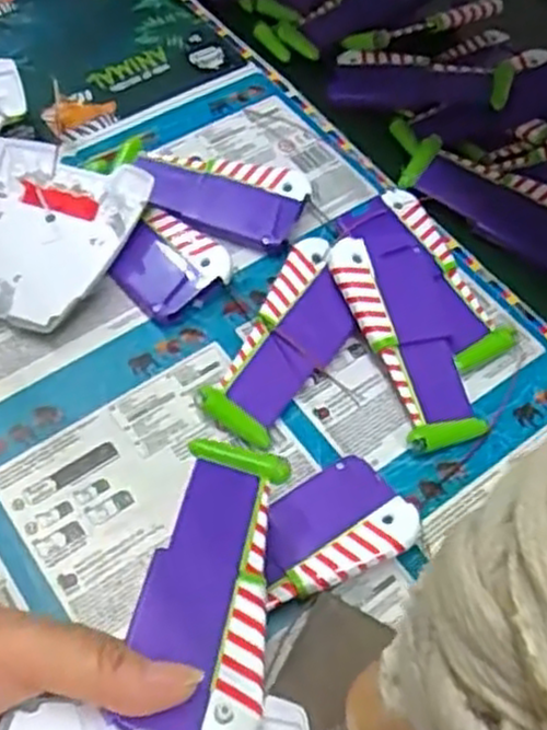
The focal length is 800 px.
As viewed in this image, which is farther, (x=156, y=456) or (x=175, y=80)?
(x=175, y=80)

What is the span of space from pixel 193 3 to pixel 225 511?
41.3 centimetres

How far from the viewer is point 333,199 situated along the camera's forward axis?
1.615 feet

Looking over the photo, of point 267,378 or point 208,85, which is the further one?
point 208,85

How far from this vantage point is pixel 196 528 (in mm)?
324

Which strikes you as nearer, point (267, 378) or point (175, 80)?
point (267, 378)

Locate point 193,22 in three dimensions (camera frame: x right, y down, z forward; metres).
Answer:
(-0.058, -0.247, 0.573)

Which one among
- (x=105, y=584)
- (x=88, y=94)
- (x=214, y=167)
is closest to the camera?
(x=105, y=584)

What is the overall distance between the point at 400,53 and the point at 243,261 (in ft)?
0.672

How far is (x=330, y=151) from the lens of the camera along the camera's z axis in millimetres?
512

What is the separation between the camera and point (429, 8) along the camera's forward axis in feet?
1.870

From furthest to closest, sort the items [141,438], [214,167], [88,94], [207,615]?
[88,94]
[214,167]
[141,438]
[207,615]

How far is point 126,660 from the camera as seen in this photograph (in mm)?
269

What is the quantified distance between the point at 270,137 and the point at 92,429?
0.231m

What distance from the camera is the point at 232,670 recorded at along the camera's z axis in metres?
0.290

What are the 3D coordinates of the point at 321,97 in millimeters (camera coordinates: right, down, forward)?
(32, -182, 540)

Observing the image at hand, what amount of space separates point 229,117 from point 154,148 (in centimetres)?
5.6

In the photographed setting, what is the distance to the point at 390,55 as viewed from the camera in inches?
21.46

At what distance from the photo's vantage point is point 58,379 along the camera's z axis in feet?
1.375

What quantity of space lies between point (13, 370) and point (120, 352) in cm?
5.5

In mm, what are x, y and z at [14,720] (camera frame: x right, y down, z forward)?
(-86, 119, 272)

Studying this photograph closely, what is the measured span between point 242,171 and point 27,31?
21.4 centimetres

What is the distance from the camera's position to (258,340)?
0.419 metres
